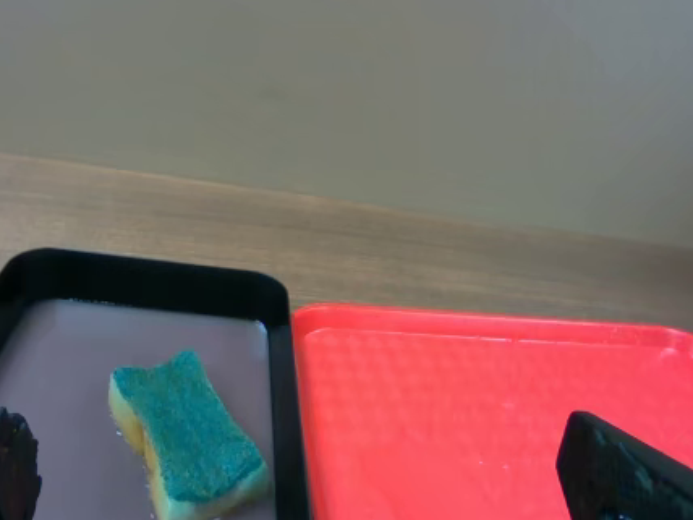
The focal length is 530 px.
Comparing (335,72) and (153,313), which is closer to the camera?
(153,313)

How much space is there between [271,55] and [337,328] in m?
0.301

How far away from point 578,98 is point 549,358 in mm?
331

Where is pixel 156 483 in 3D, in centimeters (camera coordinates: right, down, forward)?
(-8.7, 10.2, 23.3)

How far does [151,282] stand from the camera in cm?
35.5

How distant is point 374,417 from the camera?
33.4cm

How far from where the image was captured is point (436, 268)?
528mm

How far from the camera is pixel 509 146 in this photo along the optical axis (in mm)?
630

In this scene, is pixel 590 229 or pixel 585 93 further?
pixel 590 229

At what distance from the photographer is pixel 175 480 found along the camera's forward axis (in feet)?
0.758

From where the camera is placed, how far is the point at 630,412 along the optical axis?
0.402 meters

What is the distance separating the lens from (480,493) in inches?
11.94

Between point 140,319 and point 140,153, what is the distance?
0.900 feet

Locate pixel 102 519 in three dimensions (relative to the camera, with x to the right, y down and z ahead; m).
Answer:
(-0.112, 0.120, 0.233)

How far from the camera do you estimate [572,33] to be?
1.879 feet

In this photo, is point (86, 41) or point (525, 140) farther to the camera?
point (525, 140)

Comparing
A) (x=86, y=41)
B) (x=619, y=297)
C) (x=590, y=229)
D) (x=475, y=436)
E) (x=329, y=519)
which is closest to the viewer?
(x=329, y=519)

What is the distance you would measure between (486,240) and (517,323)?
7.30 inches

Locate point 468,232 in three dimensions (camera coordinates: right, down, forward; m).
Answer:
(0.139, -0.032, 0.622)

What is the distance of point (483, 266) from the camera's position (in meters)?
0.556

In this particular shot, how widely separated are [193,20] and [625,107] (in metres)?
0.491

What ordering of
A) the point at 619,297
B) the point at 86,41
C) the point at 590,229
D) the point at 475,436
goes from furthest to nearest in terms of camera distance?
the point at 590,229
the point at 619,297
the point at 86,41
the point at 475,436

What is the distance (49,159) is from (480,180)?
0.492m
